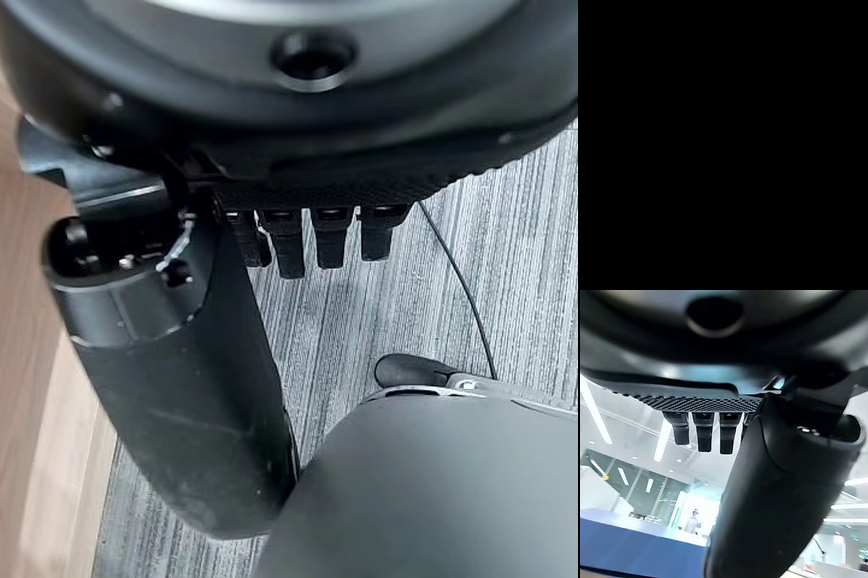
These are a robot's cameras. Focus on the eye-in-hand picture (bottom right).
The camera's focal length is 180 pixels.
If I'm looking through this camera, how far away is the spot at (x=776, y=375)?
0.058 meters
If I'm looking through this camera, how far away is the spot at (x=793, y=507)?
0.064 meters
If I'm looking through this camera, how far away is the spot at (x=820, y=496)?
0.063 meters
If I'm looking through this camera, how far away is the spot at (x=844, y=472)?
0.062 meters
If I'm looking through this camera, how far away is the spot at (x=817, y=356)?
0.054 meters
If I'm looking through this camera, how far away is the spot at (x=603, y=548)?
0.156 meters
